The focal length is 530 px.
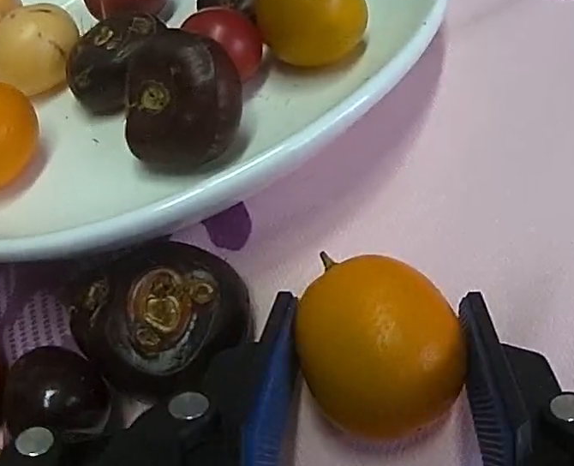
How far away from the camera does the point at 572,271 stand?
0.129 m

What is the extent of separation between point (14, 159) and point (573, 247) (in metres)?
0.177

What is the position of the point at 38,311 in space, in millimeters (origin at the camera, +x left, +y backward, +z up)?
(80, -154, -26)

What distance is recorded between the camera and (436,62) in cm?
18.4

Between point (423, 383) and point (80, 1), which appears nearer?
point (423, 383)

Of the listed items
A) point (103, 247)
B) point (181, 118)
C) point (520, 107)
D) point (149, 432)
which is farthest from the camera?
point (520, 107)

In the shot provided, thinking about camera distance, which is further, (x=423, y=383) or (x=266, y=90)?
(x=266, y=90)

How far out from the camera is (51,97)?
0.200m

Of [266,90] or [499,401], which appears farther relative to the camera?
[266,90]

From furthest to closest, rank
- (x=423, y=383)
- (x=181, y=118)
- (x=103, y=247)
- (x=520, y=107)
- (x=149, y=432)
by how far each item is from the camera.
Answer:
(x=520, y=107) > (x=181, y=118) > (x=103, y=247) > (x=423, y=383) > (x=149, y=432)

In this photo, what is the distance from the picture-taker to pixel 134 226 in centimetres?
11.6

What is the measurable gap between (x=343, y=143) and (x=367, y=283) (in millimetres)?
73

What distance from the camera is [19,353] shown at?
148 mm

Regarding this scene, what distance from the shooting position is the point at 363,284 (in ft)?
0.351

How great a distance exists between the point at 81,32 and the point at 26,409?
0.596ft

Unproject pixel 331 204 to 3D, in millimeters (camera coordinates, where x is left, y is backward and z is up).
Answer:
(-13, -157, 9)

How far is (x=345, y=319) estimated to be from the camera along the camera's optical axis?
104 mm

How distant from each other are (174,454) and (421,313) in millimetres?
56

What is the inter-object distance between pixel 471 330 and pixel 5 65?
19.5cm

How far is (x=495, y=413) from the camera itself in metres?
0.079

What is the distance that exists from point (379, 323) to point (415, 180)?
0.222 ft

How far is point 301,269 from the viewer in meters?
0.146

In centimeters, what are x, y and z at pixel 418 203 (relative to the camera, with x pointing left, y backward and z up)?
(-3.8, -15.1, 0.8)
